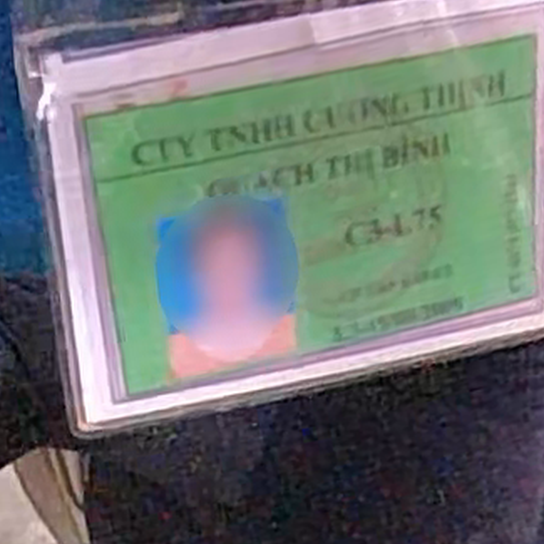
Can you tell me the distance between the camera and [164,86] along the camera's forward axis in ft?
0.582

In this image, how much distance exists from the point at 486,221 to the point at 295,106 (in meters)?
0.045

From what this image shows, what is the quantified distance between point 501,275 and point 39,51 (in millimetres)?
96

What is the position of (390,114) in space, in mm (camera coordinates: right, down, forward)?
(20, -27, 194)

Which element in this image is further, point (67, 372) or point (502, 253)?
point (502, 253)

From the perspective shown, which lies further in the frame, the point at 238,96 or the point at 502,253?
the point at 502,253

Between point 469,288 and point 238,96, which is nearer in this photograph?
point 238,96

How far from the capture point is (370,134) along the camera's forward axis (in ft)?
0.636

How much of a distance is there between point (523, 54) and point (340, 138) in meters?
0.036

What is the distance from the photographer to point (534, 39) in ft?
0.656

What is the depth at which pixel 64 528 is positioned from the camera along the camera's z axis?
569mm

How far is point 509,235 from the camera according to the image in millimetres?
210

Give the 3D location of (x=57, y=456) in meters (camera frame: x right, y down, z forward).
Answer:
(-0.112, 0.096, 0.565)

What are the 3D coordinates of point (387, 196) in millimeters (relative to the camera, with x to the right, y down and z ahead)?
(20, -13, 198)

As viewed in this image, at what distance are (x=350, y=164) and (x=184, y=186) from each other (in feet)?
0.100

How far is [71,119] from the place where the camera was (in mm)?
174

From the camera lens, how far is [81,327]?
0.186 metres

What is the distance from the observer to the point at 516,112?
0.201m

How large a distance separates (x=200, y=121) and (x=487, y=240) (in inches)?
2.40

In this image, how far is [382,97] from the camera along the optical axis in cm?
19.2

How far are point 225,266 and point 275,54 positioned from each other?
0.036 metres
